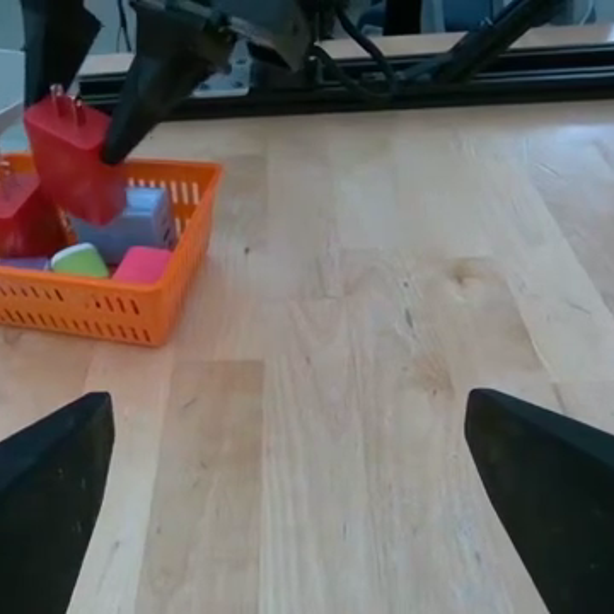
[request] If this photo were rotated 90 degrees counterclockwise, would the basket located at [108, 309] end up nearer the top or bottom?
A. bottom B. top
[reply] A
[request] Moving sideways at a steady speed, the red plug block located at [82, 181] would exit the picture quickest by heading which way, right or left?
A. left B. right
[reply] A
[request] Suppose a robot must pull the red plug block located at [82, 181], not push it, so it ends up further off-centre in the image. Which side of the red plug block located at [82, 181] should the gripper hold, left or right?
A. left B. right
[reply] A
